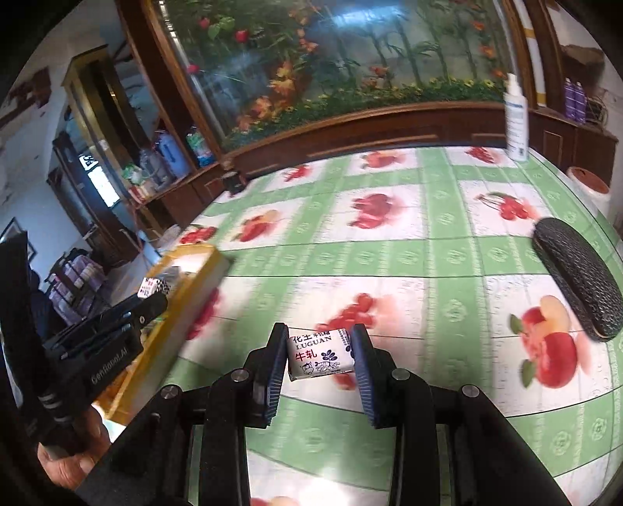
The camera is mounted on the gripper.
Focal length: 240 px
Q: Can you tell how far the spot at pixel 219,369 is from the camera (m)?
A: 0.222 m
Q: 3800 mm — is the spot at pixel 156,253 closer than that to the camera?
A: Yep
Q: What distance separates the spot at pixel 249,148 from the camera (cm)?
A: 119.2 cm
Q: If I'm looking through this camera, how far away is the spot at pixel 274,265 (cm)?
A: 31.1 cm
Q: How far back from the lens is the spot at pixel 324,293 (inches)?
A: 9.8 in
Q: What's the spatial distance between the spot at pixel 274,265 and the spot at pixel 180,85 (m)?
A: 1.451 m
